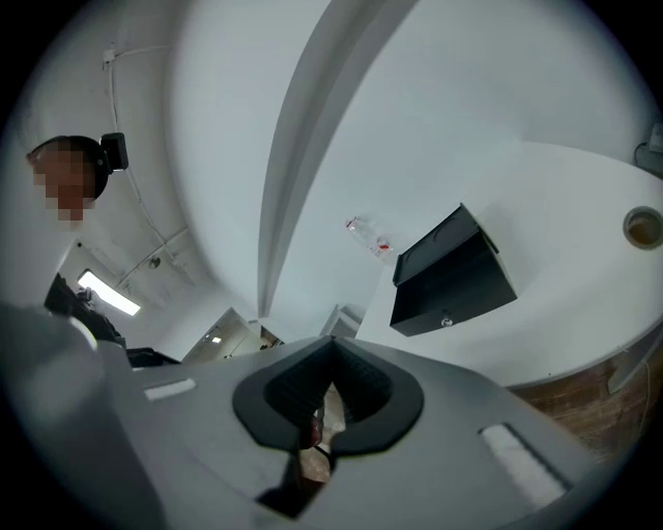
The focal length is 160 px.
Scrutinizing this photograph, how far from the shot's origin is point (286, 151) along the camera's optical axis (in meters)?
0.585

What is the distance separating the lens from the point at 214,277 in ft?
7.983

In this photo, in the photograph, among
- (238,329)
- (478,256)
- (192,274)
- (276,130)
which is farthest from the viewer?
(238,329)

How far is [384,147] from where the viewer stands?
481 millimetres

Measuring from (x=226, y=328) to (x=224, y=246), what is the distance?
152.03 inches

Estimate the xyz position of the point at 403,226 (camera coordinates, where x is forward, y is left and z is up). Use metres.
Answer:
(0.636, -0.301, 0.158)

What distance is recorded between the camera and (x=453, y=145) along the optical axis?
1.212 ft

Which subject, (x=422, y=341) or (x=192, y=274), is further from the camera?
(x=192, y=274)

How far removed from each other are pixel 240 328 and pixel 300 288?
3.961 m

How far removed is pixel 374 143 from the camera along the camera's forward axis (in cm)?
48.5

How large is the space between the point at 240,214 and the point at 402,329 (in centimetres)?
102.2

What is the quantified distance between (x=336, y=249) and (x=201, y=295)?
10.061 ft

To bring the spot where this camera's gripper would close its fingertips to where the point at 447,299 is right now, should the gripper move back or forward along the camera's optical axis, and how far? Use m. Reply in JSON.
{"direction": "forward", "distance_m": 0.177}

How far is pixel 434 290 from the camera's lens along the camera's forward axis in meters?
0.335

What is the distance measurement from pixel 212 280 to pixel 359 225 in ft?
10.455

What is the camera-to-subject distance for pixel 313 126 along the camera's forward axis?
0.528 m

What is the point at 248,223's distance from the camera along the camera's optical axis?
877 millimetres

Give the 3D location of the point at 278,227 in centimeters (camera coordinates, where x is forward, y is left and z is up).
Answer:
(97.8, 36.4, 23.1)

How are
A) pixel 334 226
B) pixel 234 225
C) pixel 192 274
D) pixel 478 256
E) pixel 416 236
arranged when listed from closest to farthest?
pixel 478 256 < pixel 416 236 < pixel 334 226 < pixel 234 225 < pixel 192 274

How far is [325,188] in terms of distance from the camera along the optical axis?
69.1 centimetres

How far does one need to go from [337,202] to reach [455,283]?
591mm

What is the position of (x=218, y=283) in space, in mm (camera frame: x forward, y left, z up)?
(2565, 2194, -391)

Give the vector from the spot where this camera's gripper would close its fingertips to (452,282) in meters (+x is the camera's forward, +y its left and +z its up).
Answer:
(0.190, -0.267, 0.010)

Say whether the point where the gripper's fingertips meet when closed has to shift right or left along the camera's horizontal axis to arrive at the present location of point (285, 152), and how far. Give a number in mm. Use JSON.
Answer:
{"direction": "left", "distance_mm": 205}

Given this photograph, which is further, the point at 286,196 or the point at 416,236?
the point at 286,196

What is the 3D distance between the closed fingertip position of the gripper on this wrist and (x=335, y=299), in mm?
1113

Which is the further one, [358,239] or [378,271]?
[378,271]
